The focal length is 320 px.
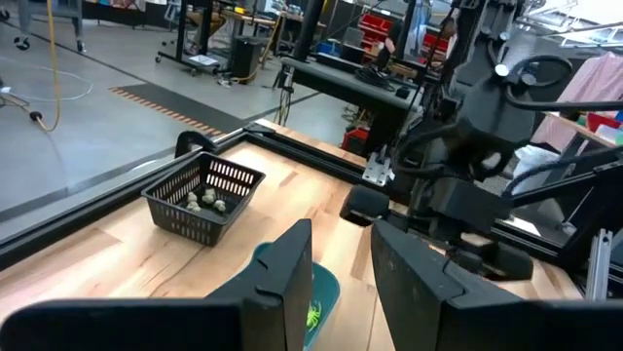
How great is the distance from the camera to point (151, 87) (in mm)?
3257

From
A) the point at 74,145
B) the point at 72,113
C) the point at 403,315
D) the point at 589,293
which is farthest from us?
the point at 72,113

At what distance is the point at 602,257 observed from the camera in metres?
0.56

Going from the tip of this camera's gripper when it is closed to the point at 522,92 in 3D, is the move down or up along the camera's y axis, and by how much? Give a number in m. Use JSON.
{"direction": "up", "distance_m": 0.094}

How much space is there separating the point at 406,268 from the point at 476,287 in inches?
0.64

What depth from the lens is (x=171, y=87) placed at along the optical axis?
342.7cm

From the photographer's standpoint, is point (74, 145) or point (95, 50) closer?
point (74, 145)

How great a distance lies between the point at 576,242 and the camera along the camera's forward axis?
597mm

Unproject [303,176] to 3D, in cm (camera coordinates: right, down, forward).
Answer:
(-2.3, -0.3, 65.1)

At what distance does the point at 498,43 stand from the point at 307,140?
1.649 feet

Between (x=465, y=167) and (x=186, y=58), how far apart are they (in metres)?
4.47

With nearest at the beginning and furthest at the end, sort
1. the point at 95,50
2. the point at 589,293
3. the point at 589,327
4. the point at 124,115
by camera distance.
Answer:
the point at 589,327, the point at 589,293, the point at 124,115, the point at 95,50

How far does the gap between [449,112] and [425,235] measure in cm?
13.1

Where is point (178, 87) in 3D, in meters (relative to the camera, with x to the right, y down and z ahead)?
(-1.508, -1.011, 3.487)

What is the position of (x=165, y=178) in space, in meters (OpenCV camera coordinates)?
(-0.197, 0.001, 0.418)

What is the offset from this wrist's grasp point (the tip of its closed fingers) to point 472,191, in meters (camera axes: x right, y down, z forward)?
(0.123, -0.008, 0.154)

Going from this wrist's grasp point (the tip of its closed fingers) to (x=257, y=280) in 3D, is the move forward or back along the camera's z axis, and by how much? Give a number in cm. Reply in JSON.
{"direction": "back", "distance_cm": 4.5}

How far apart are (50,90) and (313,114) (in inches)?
100.67

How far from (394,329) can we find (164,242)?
0.37 m

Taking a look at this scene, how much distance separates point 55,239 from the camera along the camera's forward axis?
0.34 metres

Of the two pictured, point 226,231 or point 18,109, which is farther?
point 18,109

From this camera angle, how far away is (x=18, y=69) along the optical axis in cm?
270.4

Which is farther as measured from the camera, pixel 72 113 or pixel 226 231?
pixel 72 113

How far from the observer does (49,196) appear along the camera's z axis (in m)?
1.56

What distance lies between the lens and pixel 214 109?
3.21 metres

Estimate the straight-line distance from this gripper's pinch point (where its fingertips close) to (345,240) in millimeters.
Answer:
402

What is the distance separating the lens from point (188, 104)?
10.322 feet
